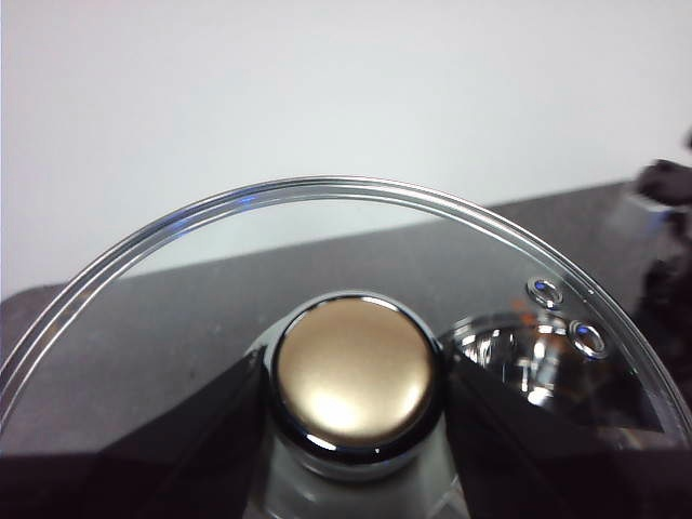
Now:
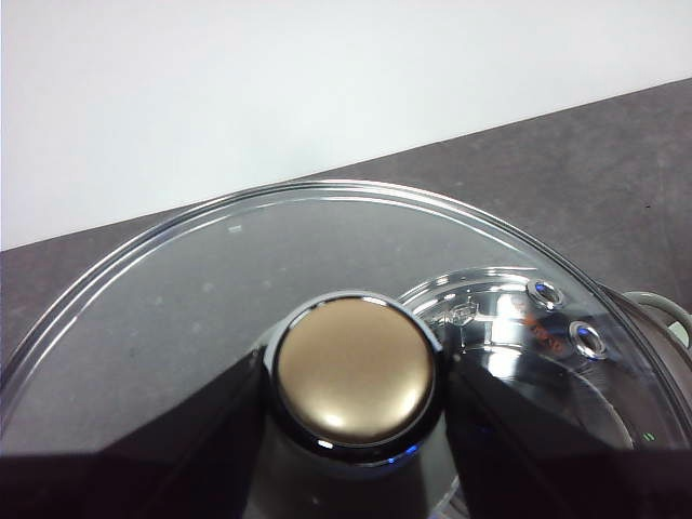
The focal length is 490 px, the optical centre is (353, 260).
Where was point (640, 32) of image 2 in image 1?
[665, 110]
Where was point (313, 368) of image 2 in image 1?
moved
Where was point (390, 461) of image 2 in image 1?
moved
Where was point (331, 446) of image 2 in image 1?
moved
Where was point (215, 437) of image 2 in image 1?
on the gripper
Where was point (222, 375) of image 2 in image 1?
on the gripper
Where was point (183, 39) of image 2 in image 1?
[254, 103]
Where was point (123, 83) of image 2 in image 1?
[199, 138]
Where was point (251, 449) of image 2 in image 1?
on the gripper
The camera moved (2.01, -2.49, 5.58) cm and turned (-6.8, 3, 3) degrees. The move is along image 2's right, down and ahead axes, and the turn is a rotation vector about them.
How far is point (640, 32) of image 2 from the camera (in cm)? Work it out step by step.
In image 1: (665, 110)
Lens distortion: small
Without the rotation = (665, 110) rotated by (6.8, -3, -3) degrees = (634, 34)
Parallax in x = 634 − 640 = -6 px, too small to triangulate
Depth ≈ 82.8 cm
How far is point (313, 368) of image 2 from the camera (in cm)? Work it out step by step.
In image 1: it moved, so can't triangulate
Depth ≈ 10.8 cm
